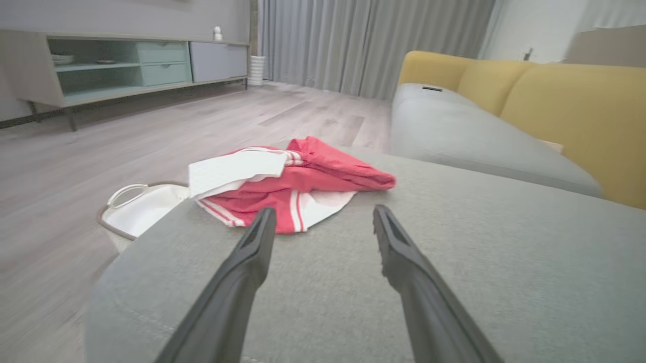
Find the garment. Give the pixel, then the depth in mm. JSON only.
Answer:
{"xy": [303, 182], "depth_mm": 320}

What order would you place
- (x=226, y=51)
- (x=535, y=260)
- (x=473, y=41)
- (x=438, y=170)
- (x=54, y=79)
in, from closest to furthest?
(x=535, y=260) < (x=438, y=170) < (x=54, y=79) < (x=226, y=51) < (x=473, y=41)

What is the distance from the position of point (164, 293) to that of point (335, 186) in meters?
0.225

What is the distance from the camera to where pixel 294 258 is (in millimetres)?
253

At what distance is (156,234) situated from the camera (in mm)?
280

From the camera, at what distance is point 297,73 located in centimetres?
390.3

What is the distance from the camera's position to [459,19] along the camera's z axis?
10.216 ft

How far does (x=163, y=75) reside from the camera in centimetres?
184.5

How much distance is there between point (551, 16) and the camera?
5.577ft

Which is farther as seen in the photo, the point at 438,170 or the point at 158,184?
the point at 158,184

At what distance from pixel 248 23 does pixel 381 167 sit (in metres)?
3.658

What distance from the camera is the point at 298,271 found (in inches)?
9.55

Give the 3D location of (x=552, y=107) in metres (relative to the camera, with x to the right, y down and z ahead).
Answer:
(1.034, -0.381, 1.063)

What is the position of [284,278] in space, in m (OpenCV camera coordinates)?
(-0.036, 0.082, 0.236)

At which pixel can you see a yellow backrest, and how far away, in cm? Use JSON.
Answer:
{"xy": [555, 95], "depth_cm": 105.4}

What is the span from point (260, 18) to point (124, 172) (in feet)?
11.937

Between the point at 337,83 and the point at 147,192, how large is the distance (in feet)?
11.946

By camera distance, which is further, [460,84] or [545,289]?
[460,84]

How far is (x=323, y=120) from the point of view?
87.42 inches
